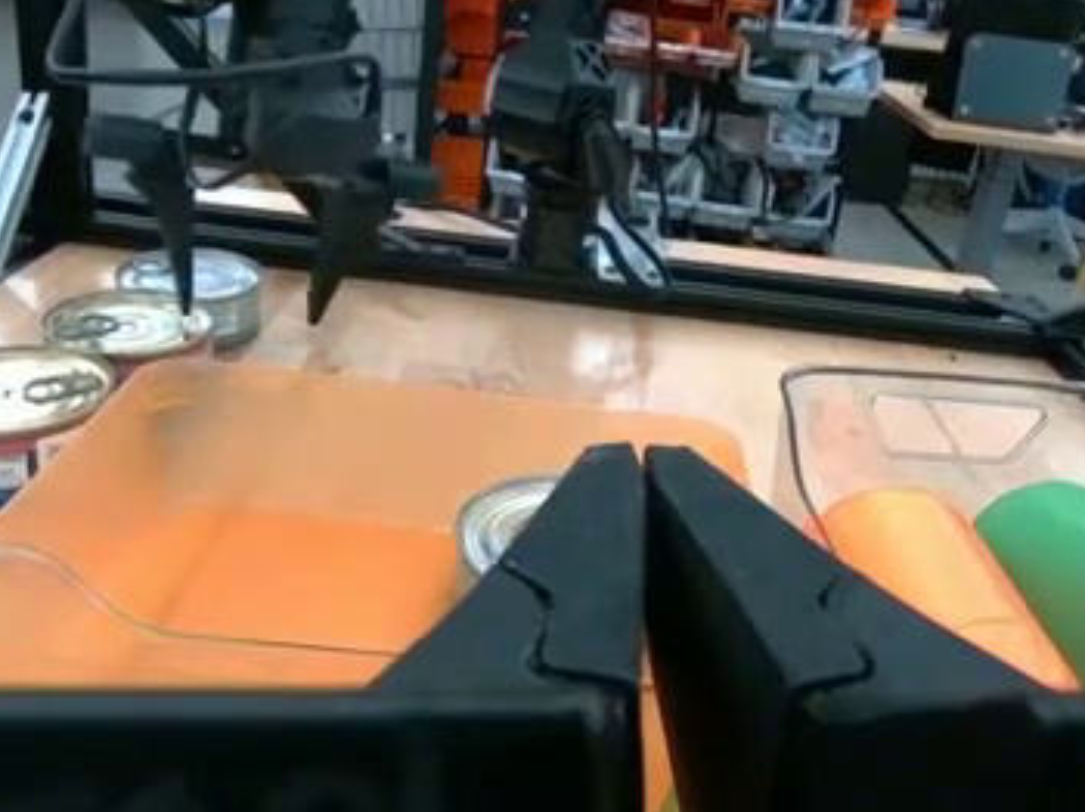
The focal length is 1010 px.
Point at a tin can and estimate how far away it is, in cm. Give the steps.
Position in the image: (119, 323)
Endpoints: (44, 336), (212, 336)
Span in the image = 212 − 44 = 168 px
True span ≈ 7.7 cm
Depth = focal length × true span / span in the image = 1010 × 7.7 / 168 = 46.3 cm
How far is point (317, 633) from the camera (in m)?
0.378
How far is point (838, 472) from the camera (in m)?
0.541
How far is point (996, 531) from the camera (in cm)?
41.7
